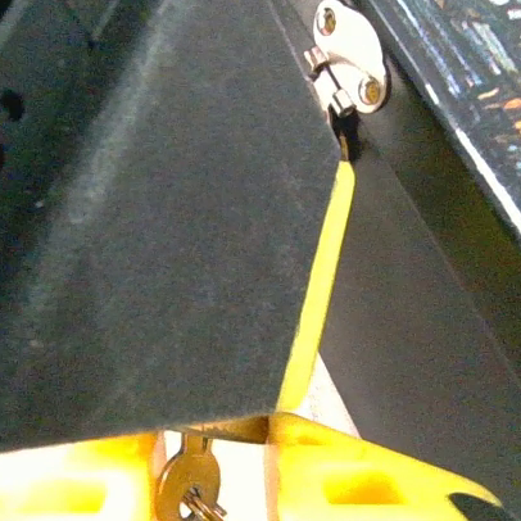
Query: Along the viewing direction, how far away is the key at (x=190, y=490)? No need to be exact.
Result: 9 cm.
